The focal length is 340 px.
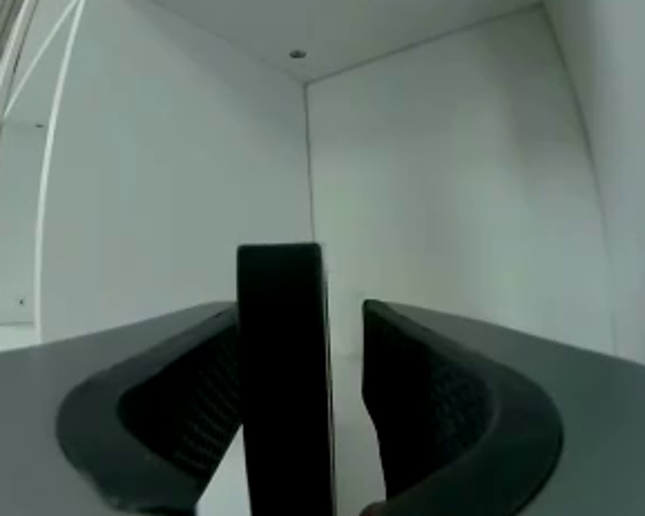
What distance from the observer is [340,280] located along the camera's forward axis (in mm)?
336

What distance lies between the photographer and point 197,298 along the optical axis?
0.760ft

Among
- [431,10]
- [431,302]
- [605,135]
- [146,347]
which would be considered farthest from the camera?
[431,302]

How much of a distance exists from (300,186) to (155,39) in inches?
7.41

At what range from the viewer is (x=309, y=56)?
281mm

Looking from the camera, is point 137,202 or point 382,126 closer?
point 137,202

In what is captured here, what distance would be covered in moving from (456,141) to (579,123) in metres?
0.100

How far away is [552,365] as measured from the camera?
75 millimetres

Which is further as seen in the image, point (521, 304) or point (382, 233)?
point (382, 233)

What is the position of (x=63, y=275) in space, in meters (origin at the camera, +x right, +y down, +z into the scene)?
(-0.136, 0.018, 0.159)

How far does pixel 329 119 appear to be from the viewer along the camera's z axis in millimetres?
327

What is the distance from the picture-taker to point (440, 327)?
0.336ft

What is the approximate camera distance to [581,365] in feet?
0.237

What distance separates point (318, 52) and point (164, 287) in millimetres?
240

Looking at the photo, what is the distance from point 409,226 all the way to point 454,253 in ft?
0.146

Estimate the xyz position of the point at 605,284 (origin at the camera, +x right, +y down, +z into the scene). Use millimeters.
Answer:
(207, 33, 218)

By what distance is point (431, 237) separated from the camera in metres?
0.286

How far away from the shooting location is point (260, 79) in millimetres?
278

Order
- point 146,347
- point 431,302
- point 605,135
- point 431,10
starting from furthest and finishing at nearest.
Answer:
point 431,302 > point 431,10 > point 605,135 > point 146,347

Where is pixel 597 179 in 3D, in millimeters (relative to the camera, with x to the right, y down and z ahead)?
(199, -43, 205)

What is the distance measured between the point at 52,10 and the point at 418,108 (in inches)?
25.90

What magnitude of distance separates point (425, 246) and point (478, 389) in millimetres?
223

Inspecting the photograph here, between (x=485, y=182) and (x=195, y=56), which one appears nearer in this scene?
(x=195, y=56)
